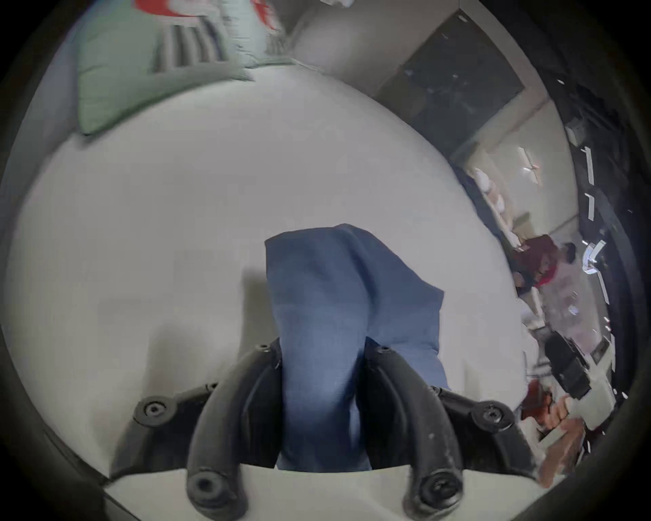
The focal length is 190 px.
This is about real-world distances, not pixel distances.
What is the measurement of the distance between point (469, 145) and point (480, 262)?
2.992m

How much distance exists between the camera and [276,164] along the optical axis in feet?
0.734

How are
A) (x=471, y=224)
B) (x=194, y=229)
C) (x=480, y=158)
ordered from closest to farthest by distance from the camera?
(x=194, y=229)
(x=471, y=224)
(x=480, y=158)

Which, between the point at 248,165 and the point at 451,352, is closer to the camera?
the point at 248,165

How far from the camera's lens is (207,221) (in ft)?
0.501

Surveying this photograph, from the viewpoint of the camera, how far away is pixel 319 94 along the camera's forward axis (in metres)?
0.460

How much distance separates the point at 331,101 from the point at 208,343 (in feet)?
2.157

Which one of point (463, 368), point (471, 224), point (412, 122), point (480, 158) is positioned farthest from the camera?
point (480, 158)

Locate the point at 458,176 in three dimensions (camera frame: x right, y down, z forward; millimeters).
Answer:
(754, -478, 859)

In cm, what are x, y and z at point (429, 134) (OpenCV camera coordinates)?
(151.5, -185.7, 216.7)

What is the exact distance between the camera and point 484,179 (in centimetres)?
203.4

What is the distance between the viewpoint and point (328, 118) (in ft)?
1.226

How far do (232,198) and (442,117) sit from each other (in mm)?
3116

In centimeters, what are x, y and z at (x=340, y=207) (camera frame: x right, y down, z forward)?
(1.9, -6.8, 24.2)

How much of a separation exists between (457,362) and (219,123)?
1.680 ft

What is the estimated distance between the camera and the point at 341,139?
343 millimetres

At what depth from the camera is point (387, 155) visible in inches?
16.61

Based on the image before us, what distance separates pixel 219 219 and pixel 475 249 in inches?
25.00

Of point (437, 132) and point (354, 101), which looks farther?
point (437, 132)

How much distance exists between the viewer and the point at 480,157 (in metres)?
2.013

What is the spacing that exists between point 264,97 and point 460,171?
46.62 inches

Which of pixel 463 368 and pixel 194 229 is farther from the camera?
pixel 463 368

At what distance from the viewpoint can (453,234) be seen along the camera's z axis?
1.346 feet
